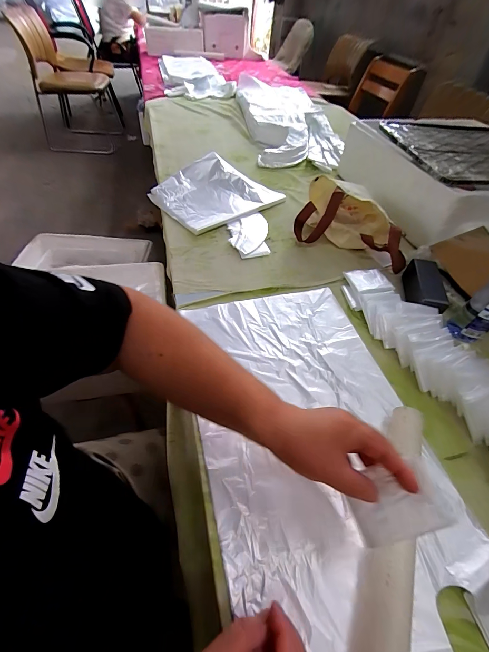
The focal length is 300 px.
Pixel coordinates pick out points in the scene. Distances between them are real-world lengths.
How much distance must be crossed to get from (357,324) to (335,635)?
0.426 meters

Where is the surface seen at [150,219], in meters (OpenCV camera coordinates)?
(-0.518, -0.585, 1.667)

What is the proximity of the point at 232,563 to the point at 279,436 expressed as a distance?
165mm

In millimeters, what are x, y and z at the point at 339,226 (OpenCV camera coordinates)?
(211, -221, 673)

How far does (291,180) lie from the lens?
96.1 centimetres

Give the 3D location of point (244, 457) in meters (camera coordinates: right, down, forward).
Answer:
(0.000, 0.177, 0.405)

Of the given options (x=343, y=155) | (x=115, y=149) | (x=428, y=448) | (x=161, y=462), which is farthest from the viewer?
(x=115, y=149)

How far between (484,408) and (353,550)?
268mm

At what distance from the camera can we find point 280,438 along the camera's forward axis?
0.961 ft

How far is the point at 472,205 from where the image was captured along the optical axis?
623 millimetres

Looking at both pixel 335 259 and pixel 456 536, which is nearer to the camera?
pixel 456 536

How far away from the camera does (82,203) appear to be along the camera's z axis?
1888mm

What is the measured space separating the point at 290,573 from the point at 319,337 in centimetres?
34.2

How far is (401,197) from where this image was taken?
29.84 inches

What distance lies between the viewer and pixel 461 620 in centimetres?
31.6

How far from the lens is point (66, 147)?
2.298m

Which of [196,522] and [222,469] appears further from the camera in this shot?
[196,522]

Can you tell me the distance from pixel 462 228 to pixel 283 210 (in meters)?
0.425

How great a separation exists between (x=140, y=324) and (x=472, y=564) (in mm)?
453

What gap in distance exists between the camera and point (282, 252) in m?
0.714

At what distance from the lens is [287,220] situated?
0.796 m

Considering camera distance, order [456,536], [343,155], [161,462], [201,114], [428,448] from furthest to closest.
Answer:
[201,114], [343,155], [161,462], [428,448], [456,536]

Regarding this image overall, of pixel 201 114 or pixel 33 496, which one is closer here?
pixel 33 496
